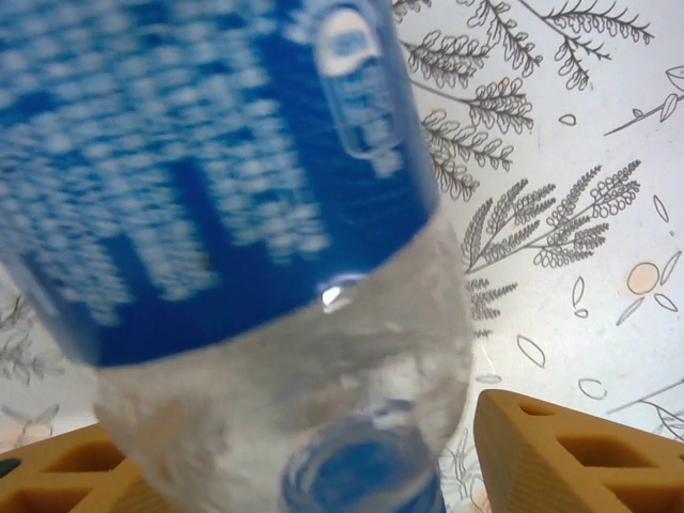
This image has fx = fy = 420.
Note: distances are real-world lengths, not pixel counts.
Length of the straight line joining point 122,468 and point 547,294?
10.0 centimetres
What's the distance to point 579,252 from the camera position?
10.5 centimetres
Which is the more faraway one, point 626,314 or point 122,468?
Point 626,314
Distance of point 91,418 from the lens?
10.0 centimetres
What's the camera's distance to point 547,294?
10.8 centimetres
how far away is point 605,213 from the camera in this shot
10.3 centimetres
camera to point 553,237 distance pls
10.3 centimetres
